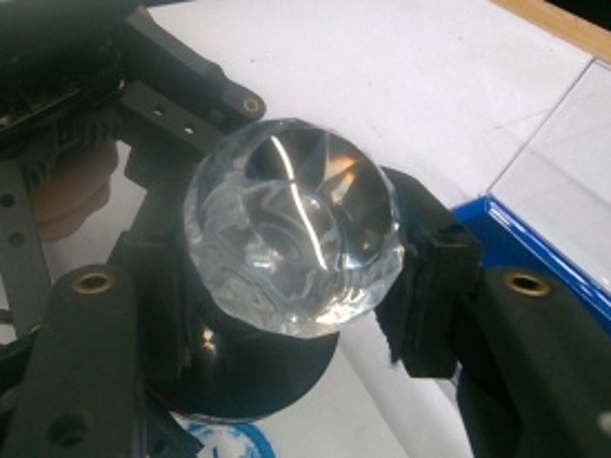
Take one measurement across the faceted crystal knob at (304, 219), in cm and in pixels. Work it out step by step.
Actual size ≈ 3.7 cm
Opposite edges: (203, 282), (381, 172)
Size in the image = √((381 − 203)² + (282 − 172)²) = 209 px
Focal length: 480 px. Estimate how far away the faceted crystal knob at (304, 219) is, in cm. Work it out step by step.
Depth = focal length × actual size ÷ size in the image = 480 × 3.7 ÷ 209 = 8.5 cm
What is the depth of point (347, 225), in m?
0.080
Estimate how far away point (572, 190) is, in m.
0.291
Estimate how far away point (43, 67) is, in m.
0.126
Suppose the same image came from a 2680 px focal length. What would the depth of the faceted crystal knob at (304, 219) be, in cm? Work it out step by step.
Depth = focal length × actual size ÷ size in the image = 2680 × 3.7 ÷ 209 = 47.4 cm
